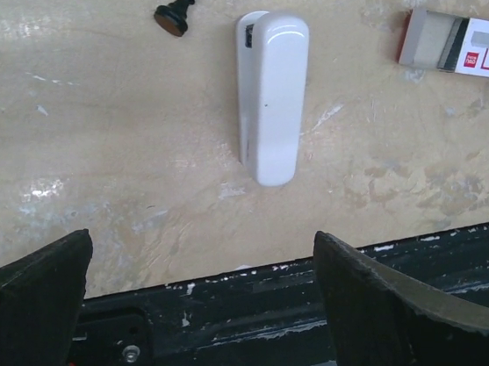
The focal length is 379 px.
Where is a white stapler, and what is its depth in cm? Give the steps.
Pixel: (272, 93)
Edges: (272, 12), (272, 186)
Size in the image = 186 - 12 = 174 px
Physical size: about 10.3 cm
Depth = focal length * physical size / size in the image = 379 * 10.3 / 174 = 22.4 cm
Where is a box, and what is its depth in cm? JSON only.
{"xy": [473, 46], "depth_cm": 26.2}
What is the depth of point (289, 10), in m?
0.243
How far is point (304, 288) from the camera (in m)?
0.319
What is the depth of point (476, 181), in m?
0.322
